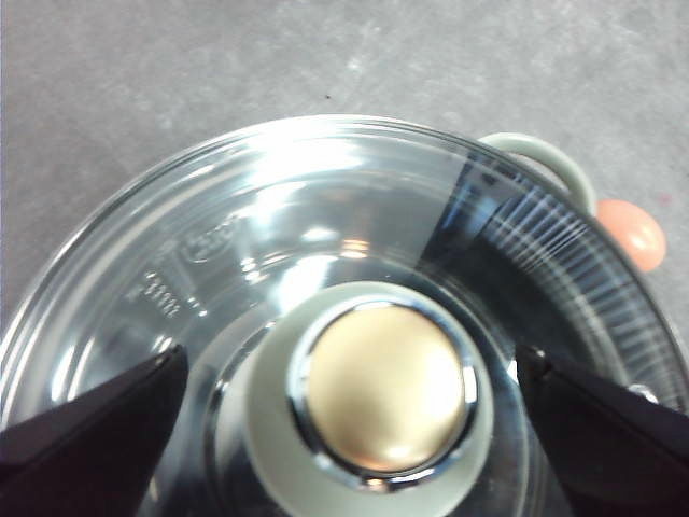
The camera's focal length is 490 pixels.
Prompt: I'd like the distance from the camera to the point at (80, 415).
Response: 9.1 cm.

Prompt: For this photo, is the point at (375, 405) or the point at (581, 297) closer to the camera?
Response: The point at (375, 405).

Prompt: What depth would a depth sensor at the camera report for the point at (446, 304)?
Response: 24.6 cm.

